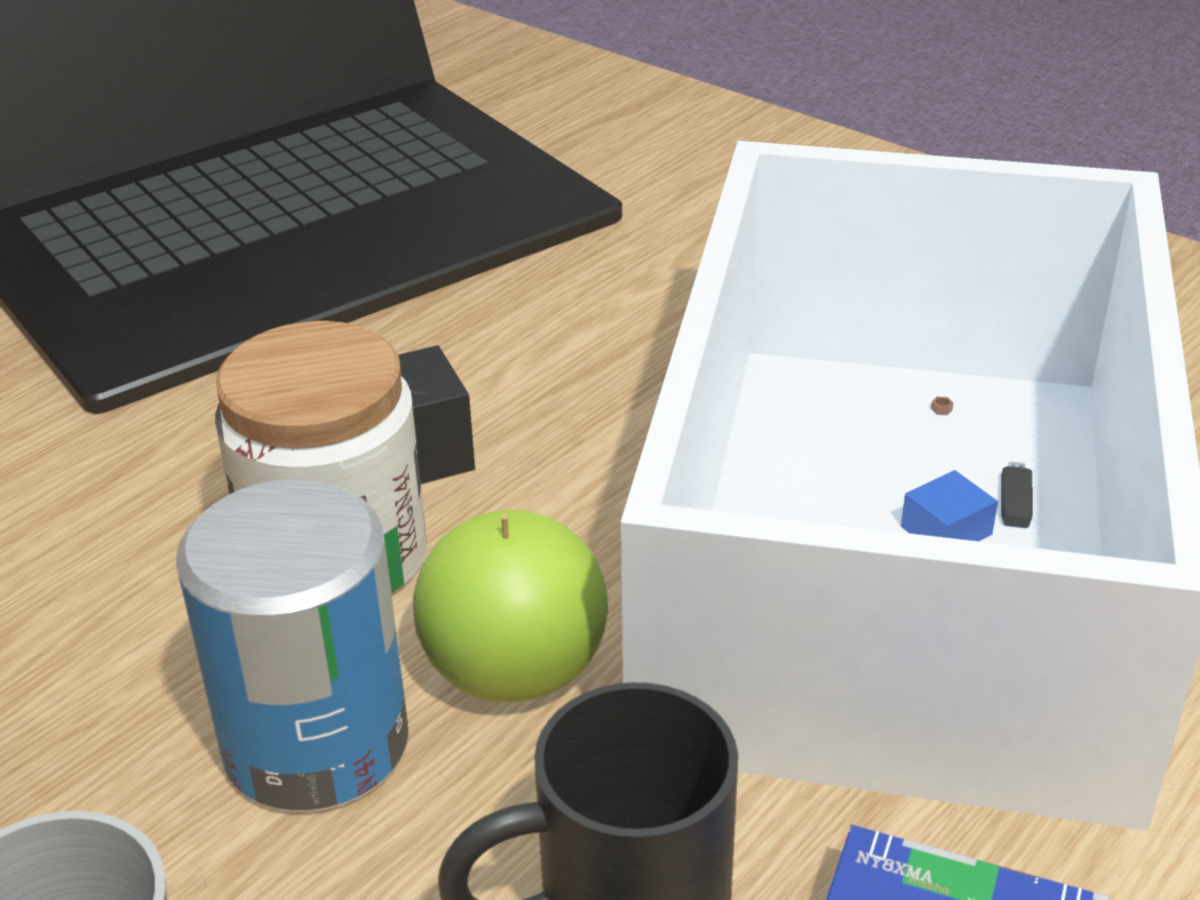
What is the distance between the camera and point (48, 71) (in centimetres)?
98.6

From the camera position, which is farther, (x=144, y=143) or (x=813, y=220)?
(x=144, y=143)

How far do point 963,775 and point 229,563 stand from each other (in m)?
0.28

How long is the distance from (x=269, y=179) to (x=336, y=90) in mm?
112

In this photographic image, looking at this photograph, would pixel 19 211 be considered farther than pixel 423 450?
Yes

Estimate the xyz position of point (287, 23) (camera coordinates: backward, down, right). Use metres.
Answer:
(-1.061, -0.280, -0.205)

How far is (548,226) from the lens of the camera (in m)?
0.95

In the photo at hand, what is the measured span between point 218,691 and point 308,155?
52.4cm

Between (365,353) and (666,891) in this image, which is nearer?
(666,891)

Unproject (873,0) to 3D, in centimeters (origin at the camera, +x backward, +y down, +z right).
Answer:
(-350.2, -97.5, 59.3)

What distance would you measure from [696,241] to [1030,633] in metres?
0.45

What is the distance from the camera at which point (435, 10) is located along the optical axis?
4.107ft

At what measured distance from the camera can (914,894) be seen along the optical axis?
0.55 meters

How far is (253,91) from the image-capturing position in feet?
3.46

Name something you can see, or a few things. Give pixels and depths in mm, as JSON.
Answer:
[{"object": "plug", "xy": [1016, 495], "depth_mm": 748}, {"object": "nut", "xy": [942, 405], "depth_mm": 817}]

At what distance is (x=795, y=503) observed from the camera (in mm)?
758

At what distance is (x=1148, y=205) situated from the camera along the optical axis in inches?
29.15

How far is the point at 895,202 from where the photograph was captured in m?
0.79
